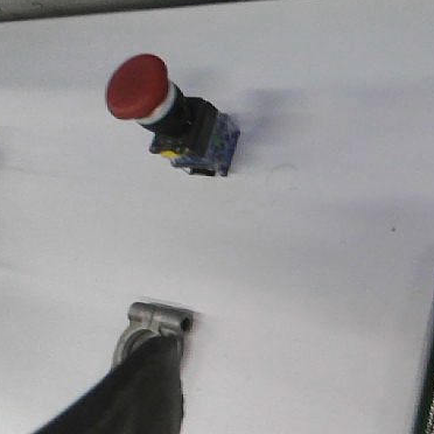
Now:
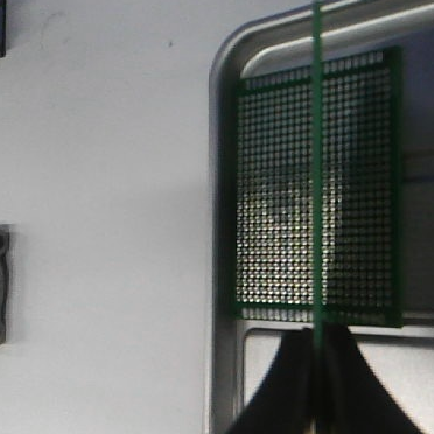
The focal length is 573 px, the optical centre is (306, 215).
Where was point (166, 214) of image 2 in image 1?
[360, 357]
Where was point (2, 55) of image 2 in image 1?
[224, 175]
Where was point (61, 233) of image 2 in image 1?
[249, 338]
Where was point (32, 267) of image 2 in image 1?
[210, 356]
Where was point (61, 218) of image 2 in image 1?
[252, 325]
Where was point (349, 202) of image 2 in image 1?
out of view
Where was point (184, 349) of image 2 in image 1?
out of view
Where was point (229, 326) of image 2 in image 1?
out of view
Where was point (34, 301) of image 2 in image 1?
[206, 386]
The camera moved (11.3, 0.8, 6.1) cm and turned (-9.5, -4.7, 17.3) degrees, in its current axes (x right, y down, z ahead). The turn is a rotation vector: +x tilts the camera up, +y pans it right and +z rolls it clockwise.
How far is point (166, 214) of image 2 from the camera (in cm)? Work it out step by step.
Same point in image 1: (360, 357)
Lens distortion: small
With the camera's turn undone = (360, 357) rotated by (9.5, 4.7, -17.3) degrees = (431, 233)
Shift in x = 431 - 166 = 265 px
Pixels from centre = 431 - 306 = 125 px
Depth = (focal length * move right - pixels from centre * move ahead) / shift = (573 * 11.3 - 125 * 6.1) / 265 = (6474.9 - 762.5) / 265 = 5712.4 / 265 = 21.6 cm
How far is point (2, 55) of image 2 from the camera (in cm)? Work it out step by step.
Same point in image 1: (224, 175)
Lens distortion: small
With the camera's turn undone = (224, 175) rotated by (9.5, 4.7, -17.3) degrees = (247, 100)
Shift in x = 247 - 2 = 245 px
Pixels from centre = 247 - 306 = -59 px
Depth = (focal length * move right - pixels from centre * move ahead) / shift = (573 * 11.3 - (-59) * 6.1) / 245 = (6474.9 - (-359.9)) / 245 = 6834.8 / 245 = 27.9 cm
